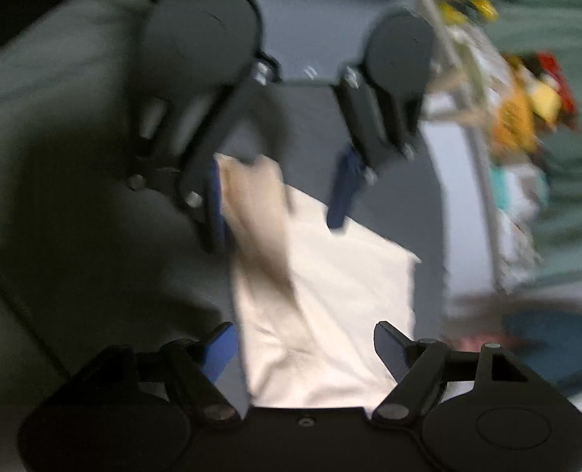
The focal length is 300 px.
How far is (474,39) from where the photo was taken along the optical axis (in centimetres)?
53.3

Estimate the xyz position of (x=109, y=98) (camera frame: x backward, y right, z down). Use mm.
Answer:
(-135, -105, -82)

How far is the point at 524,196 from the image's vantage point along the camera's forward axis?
74.8 cm

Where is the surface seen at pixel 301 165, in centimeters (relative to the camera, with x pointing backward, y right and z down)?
(-26.8, 0.9, -6.6)

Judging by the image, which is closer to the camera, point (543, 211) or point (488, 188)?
point (488, 188)

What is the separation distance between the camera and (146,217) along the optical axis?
150 millimetres

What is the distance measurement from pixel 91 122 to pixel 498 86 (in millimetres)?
877

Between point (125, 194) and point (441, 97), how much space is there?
25.77 inches

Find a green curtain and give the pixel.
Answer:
[581, 204]

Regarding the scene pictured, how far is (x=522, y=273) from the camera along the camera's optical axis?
93.8cm

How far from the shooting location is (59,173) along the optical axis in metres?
0.114

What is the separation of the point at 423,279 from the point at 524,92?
80.5 cm

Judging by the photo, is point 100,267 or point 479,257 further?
point 479,257

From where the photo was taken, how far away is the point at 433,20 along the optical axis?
0.382 m

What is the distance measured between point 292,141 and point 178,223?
14.0 cm

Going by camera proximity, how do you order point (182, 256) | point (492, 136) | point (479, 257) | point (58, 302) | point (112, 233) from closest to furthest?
1. point (58, 302)
2. point (112, 233)
3. point (182, 256)
4. point (492, 136)
5. point (479, 257)

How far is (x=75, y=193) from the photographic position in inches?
4.75

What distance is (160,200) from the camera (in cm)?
15.7
